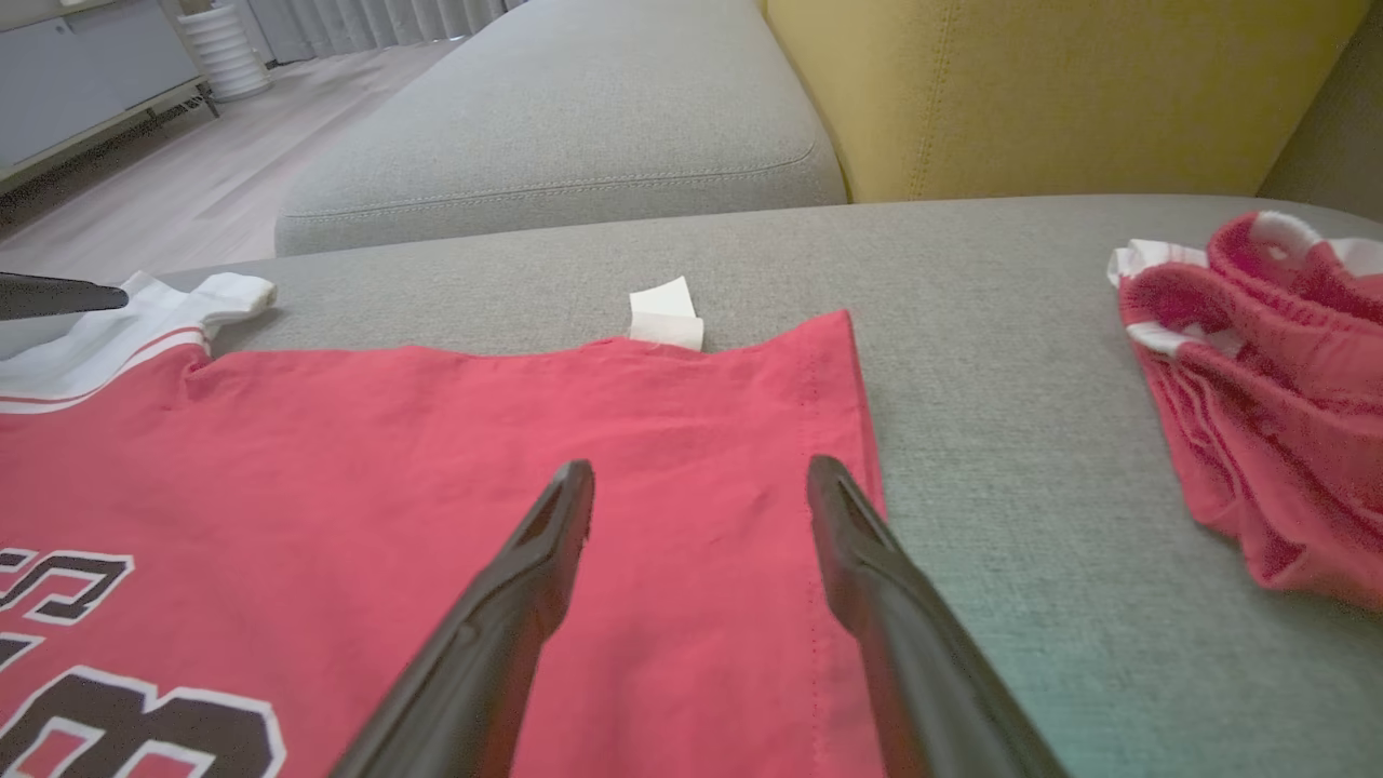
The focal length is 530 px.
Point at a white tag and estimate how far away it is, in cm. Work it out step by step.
Pixel: (666, 313)
Edge pixels: (631, 311), (694, 313)
Span in pixels = √((694 - 631)² + (313 - 311)²) = 63 px
Physical span ≈ 2.6 cm
Depth = focal length · physical span / span in pixels = 530 · 2.6 / 63 = 21.9 cm
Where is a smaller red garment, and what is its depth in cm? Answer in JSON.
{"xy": [1264, 379], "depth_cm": 13.1}
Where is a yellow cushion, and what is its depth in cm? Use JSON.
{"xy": [1059, 85], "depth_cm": 34.3}
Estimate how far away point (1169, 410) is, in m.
0.160
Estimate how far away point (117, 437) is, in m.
0.190
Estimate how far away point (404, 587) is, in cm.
14.1
